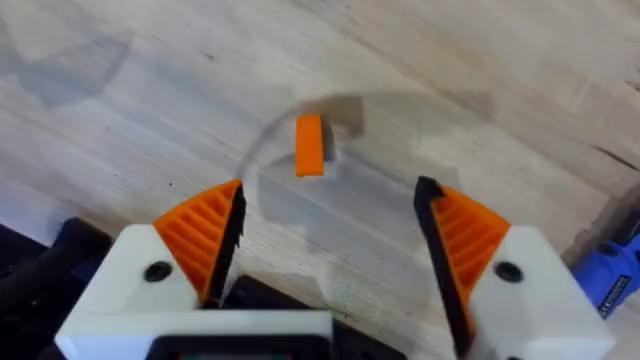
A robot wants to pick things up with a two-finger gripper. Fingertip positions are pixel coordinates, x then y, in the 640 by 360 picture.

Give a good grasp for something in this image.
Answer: [[283, 143], [336, 141]]

